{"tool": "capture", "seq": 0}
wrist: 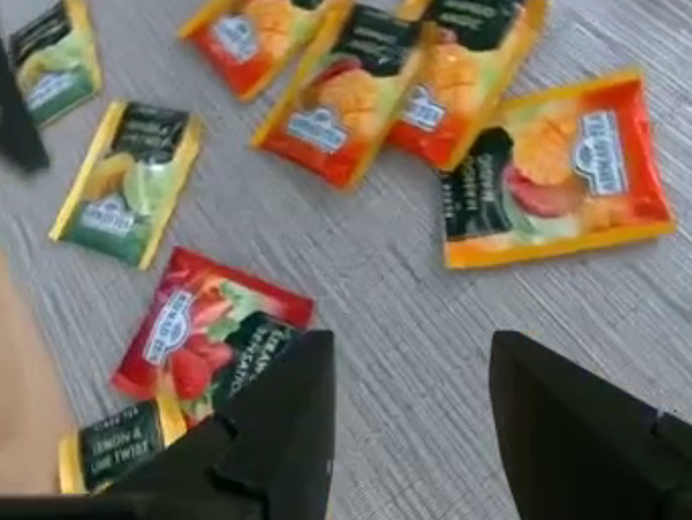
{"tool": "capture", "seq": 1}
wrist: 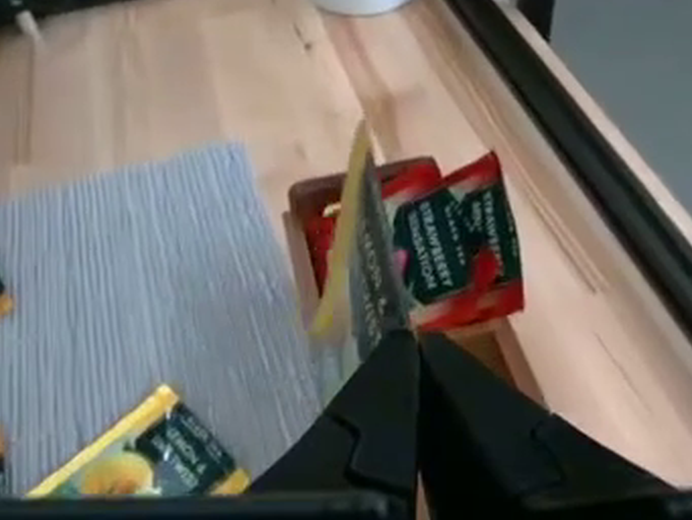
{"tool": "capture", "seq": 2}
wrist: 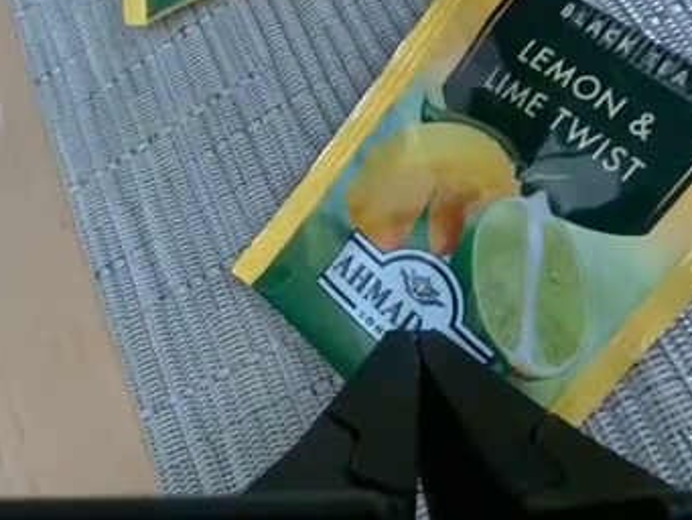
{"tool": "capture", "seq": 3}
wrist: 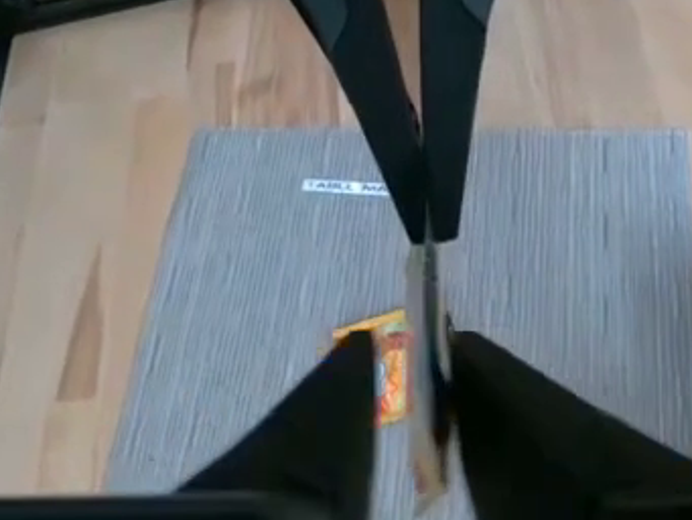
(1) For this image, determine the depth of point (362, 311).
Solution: 43.2cm
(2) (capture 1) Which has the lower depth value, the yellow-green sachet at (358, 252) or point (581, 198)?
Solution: The yellow-green sachet at (358, 252)
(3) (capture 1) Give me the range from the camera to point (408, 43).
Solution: 46.0cm
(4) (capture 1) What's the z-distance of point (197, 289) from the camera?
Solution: 34.1cm
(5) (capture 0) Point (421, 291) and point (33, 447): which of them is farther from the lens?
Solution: Point (33, 447)
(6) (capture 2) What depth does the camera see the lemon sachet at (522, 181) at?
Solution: 10.2cm
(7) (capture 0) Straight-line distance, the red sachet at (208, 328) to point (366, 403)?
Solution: 7.8cm
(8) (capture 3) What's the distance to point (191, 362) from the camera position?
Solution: 44.9cm
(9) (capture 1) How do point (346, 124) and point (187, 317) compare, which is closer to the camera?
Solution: Point (187, 317)
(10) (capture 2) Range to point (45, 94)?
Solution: 14.7cm
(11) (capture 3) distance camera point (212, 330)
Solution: 45.4cm
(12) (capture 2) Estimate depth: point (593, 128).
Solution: 9.9cm
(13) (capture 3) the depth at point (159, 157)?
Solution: 52.1cm
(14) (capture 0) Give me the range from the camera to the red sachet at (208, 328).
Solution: 27.6cm
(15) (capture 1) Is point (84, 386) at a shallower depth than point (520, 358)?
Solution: No
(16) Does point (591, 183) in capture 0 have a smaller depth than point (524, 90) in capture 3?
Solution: Yes
